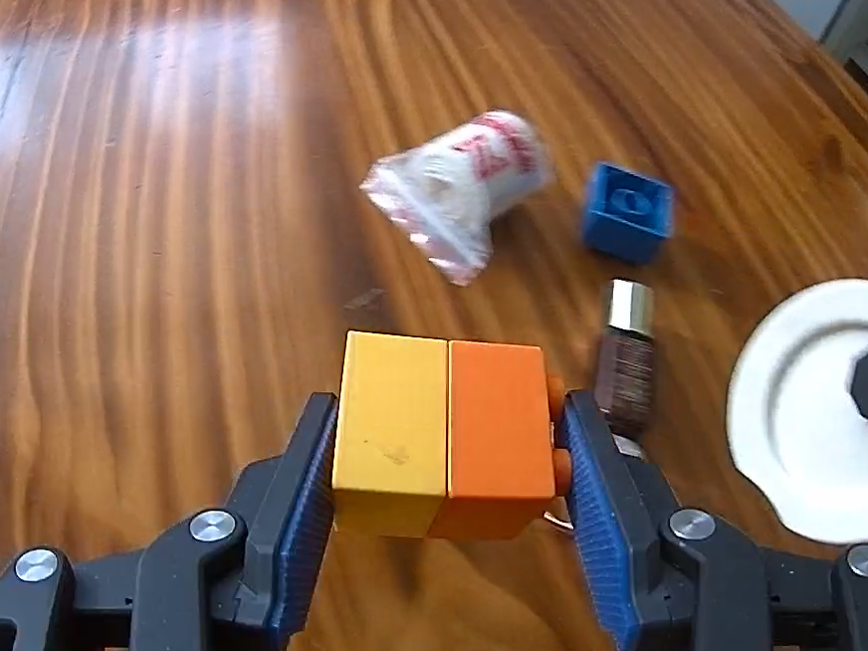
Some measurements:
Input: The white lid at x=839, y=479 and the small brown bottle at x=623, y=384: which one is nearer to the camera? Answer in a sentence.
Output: Weighing the white lid at x=839, y=479 against the small brown bottle at x=623, y=384 for camera distance, the nearer is the white lid.
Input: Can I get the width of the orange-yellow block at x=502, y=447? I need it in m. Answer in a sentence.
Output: A gripper closing on the orange-yellow block at x=502, y=447 needs an opening of about 0.018 m.
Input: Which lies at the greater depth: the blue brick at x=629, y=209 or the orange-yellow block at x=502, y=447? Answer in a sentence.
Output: Comparing the orange-yellow block at x=502, y=447 and the blue brick at x=629, y=209, the more distant object is the blue brick.
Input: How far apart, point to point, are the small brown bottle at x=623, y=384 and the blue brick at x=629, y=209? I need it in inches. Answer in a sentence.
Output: The straight-line distance between the small brown bottle at x=623, y=384 and the blue brick at x=629, y=209 is 3.4 in.
